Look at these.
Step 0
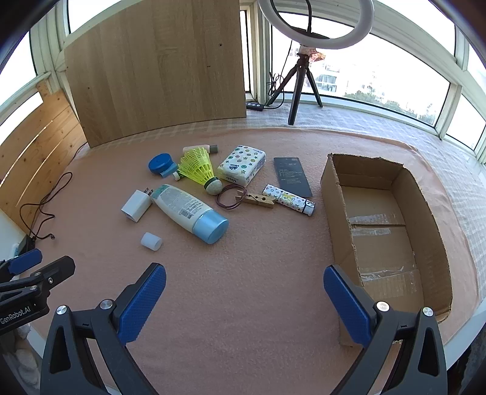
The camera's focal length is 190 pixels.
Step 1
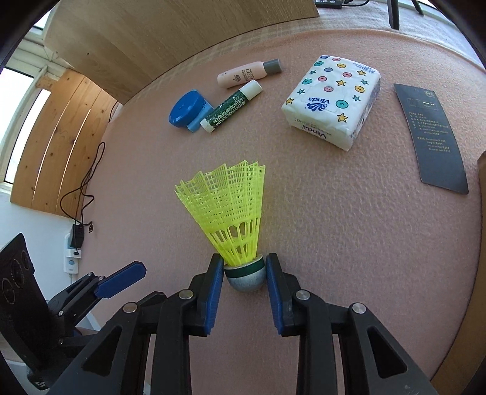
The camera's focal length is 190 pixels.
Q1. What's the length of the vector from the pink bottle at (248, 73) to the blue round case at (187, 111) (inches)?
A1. Straight line: 3.1 in.

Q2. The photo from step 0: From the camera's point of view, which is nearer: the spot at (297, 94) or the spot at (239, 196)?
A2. The spot at (239, 196) is nearer the lens.

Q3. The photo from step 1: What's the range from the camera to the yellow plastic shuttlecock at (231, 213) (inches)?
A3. The depth is 4.1 in.

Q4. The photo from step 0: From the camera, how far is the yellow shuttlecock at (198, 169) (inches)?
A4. Roughly 11.2 in from the viewpoint.

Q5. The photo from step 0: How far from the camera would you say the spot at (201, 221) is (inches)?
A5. Roughly 9.3 in from the viewpoint.

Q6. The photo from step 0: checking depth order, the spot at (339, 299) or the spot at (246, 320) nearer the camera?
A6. The spot at (339, 299) is closer.

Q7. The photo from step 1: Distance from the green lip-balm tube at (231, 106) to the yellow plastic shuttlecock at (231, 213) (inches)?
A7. Estimated: 4.5 in.

